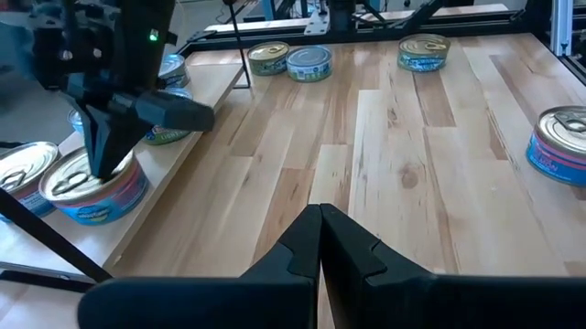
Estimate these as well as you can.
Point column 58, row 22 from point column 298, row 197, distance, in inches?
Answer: 10.0 inches
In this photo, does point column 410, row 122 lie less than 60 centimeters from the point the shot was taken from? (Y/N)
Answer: Y
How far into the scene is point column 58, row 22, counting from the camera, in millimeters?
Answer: 197 millimeters
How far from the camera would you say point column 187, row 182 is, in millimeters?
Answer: 381 millimeters
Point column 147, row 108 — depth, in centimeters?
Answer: 21.0 centimeters
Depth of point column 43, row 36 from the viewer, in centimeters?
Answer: 18.5 centimeters
